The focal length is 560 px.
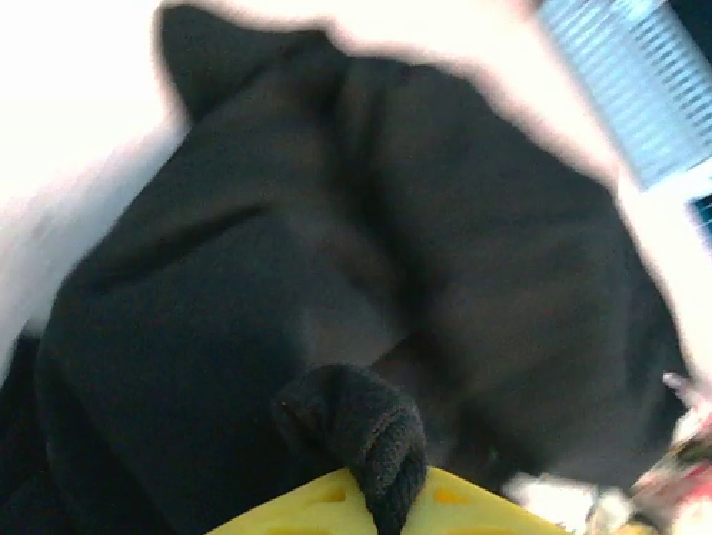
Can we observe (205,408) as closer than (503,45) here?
Yes

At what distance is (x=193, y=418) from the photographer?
0.150 meters

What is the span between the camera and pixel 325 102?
254 millimetres

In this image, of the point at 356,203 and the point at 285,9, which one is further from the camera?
the point at 285,9

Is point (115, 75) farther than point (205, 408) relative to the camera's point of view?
Yes

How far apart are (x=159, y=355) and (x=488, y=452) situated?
0.127m

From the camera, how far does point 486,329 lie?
0.669ft

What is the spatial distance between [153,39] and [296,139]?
115mm

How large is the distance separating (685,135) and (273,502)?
24.09 inches

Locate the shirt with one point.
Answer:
(363, 432)

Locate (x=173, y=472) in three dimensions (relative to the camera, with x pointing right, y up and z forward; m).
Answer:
(-0.047, -0.053, 0.144)

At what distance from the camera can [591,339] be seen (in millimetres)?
205

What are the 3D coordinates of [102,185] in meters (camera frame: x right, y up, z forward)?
(-0.104, 0.034, 0.236)

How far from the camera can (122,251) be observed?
7.26 inches

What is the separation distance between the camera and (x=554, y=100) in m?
0.579

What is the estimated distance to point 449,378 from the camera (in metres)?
0.208

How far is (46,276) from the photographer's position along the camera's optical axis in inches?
8.05

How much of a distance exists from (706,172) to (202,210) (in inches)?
22.73
